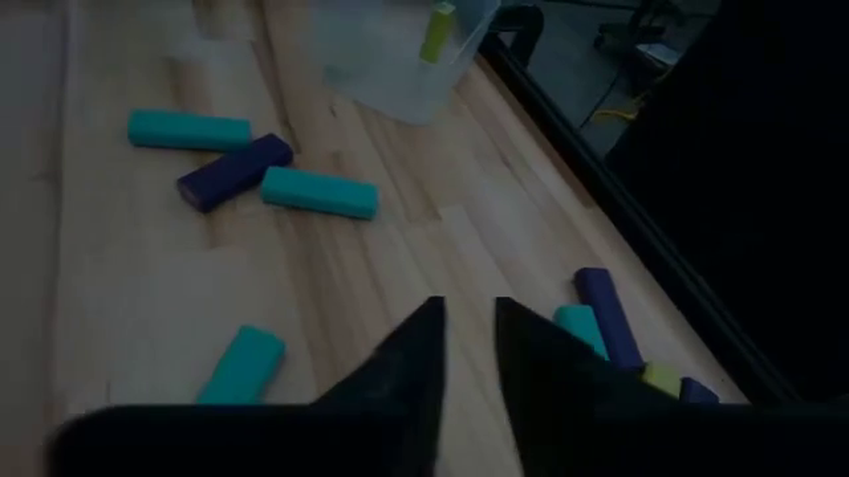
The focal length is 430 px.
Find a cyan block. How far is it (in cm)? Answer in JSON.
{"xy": [293, 187], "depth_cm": 28.4}
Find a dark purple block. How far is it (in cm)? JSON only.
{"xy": [228, 176], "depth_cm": 27.7}
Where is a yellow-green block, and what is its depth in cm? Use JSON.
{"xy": [661, 371], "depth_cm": 27.2}
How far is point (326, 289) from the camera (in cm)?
26.1
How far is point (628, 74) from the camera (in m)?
2.513
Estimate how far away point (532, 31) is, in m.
0.524
